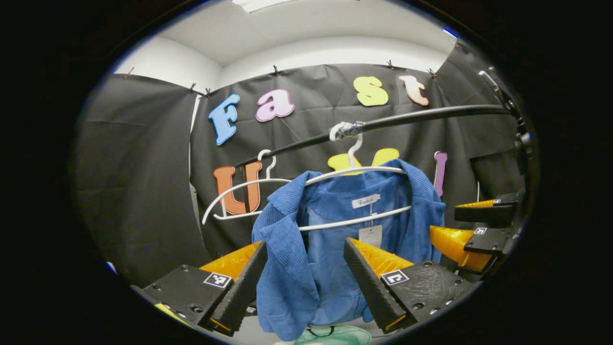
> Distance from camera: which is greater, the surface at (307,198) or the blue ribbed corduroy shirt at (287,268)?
the surface at (307,198)
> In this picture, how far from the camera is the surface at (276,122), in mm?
744 mm
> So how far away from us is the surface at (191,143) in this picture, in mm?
732 mm
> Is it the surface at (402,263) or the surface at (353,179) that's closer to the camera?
the surface at (402,263)
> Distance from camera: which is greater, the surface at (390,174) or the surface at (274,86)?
the surface at (274,86)
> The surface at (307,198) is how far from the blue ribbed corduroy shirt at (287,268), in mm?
137 mm
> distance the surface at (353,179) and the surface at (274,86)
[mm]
842 mm
